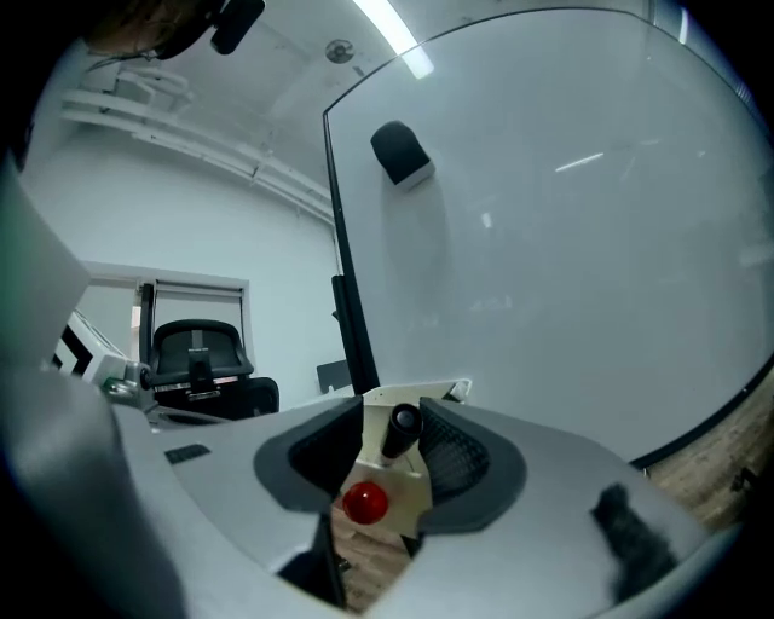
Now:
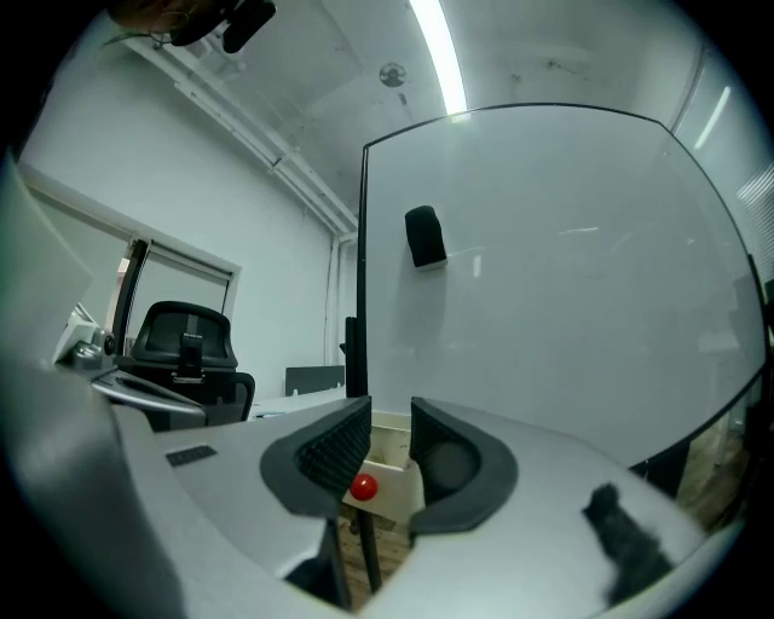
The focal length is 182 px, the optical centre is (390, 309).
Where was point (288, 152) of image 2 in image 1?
[262, 159]
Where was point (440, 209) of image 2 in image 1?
[412, 126]
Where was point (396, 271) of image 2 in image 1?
[377, 210]
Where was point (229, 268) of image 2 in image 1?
[237, 285]
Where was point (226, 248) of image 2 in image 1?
[229, 266]
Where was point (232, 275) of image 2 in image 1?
[242, 290]
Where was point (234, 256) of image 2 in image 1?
[238, 272]
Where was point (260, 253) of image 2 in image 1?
[263, 262]
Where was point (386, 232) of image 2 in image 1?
[358, 173]
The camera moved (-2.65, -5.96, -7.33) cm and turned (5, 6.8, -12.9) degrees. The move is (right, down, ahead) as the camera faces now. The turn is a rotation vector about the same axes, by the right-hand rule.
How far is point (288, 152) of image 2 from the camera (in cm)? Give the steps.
In image 1: (262, 159)
Lens distortion: too large to triangulate
Depth by eye ≈ 123.4 cm
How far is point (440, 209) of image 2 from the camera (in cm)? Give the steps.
In image 1: (412, 126)
Lens distortion: too large to triangulate
Depth by eye ≈ 30.6 cm
